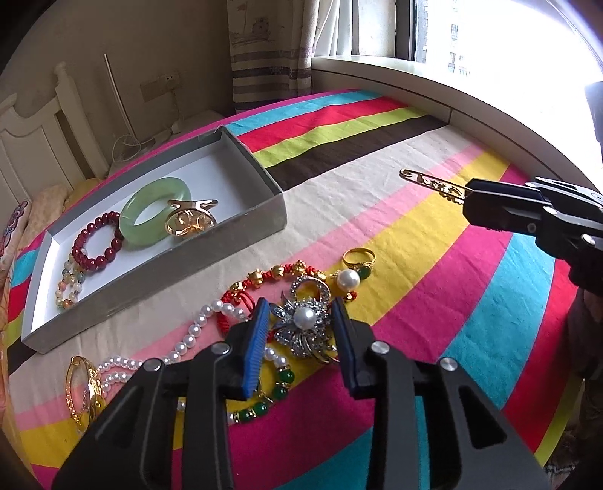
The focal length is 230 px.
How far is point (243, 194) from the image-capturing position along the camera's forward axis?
0.20 m

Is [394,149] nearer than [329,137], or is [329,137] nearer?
[394,149]

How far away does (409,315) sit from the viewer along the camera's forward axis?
12.3 cm

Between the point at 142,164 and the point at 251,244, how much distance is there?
0.19 meters

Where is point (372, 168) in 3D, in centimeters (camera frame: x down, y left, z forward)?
(-7.9, -7.1, 21.4)

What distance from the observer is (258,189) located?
0.18m

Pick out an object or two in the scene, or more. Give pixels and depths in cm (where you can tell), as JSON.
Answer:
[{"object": "green bangle", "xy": [156, 211]}, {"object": "pearl necklace", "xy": [195, 329]}, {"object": "red cord bracelet", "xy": [264, 279]}, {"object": "gold clip", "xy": [190, 222], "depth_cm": 15.9}, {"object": "grey box", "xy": [170, 279], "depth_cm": 14.1}, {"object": "red bead bracelet", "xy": [94, 241]}]

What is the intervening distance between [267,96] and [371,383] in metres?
0.81

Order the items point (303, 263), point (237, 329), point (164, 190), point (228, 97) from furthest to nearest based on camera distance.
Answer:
point (228, 97), point (164, 190), point (303, 263), point (237, 329)

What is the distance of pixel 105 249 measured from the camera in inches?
6.74

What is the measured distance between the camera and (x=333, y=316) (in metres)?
0.10

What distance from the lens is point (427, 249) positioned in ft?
0.49

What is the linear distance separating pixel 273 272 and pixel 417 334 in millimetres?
95

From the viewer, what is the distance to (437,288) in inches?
5.17

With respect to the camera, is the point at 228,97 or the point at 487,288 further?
the point at 228,97

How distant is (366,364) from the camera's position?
0.07 meters

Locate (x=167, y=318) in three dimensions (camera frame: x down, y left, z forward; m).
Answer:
(0.046, 0.088, 0.130)

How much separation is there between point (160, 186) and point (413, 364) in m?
0.25
